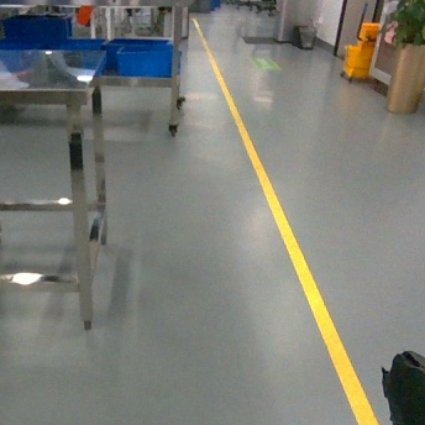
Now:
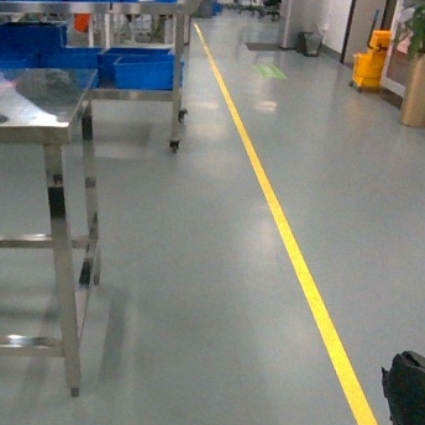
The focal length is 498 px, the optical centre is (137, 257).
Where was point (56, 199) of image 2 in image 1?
[77, 153]
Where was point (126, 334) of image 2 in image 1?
[131, 283]
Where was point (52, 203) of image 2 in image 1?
[73, 157]
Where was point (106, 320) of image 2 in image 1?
[113, 273]
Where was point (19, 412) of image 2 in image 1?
[40, 341]
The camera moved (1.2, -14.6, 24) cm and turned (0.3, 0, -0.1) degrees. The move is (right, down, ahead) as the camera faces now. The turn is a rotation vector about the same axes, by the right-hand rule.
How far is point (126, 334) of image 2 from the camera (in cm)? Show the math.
In image 1: (131, 283)
Lens distortion: small
Without the rotation = (131, 283) rotated by (-0.3, 0, 0.1) degrees = (131, 286)
Shift in y = 286 - 334 = -48 px
Pixels from centre = 286 - 257 = 29 px
Depth = (focal length · move down - pixels from centre · move ahead) / shift = (498 · (-14.6) - 29 · 24) / (-48) = (-7270.8 - 696) / (-48) = -7966.8 / (-48) = 166.0 cm
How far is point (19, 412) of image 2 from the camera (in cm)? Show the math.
In image 1: (40, 341)
Lens distortion: small
Without the rotation = (40, 341) rotated by (-0.3, 0, 0.1) degrees = (40, 344)
Shift in y = 344 - 412 = -68 px
Pixels from centre = 344 - 257 = 87 px
Depth = (focal length · move down - pixels from centre · move ahead) / shift = (498 · (-14.6) - 87 · 24) / (-68) = (-7270.8 - 2088) / (-68) = -9358.8 / (-68) = 137.6 cm
